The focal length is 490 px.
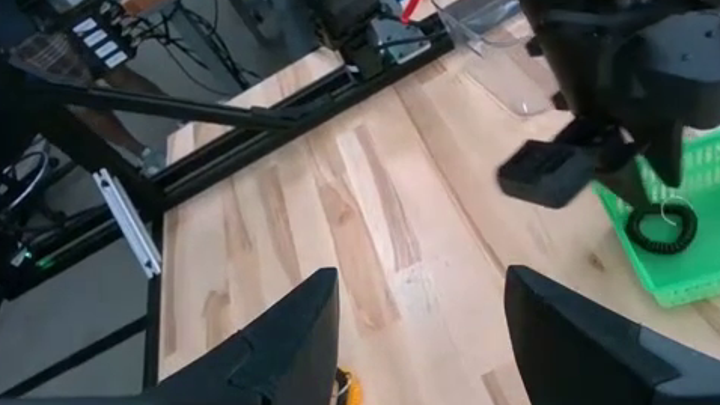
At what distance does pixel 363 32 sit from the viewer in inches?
24.89

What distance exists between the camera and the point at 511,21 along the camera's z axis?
637mm

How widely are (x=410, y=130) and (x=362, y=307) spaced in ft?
0.773

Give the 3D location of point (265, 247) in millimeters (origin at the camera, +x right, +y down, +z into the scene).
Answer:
(-110, 53, 585)

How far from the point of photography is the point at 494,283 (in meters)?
0.429

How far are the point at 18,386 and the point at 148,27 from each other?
153.2 centimetres

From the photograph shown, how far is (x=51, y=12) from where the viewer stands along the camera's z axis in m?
1.574

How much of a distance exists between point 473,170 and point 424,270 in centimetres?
12.4

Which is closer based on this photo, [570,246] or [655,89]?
[655,89]

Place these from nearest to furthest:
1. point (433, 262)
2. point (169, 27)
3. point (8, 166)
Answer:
point (433, 262) → point (169, 27) → point (8, 166)

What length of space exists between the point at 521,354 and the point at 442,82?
0.569 meters

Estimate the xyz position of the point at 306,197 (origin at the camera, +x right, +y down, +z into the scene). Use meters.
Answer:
(-0.064, -0.005, 0.607)

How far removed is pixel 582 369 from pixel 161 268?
25.39 inches

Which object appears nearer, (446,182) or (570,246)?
(570,246)

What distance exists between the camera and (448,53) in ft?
2.164

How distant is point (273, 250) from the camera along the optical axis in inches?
22.69

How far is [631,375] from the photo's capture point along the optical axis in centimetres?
6.0

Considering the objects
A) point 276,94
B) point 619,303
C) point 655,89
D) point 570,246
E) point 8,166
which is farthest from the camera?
point 8,166

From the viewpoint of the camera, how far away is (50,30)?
160.3 cm

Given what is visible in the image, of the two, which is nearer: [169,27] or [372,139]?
[372,139]

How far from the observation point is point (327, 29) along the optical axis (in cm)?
59.8

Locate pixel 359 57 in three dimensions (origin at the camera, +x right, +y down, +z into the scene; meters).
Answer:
(0.000, -0.189, 0.647)

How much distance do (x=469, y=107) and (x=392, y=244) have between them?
197 mm
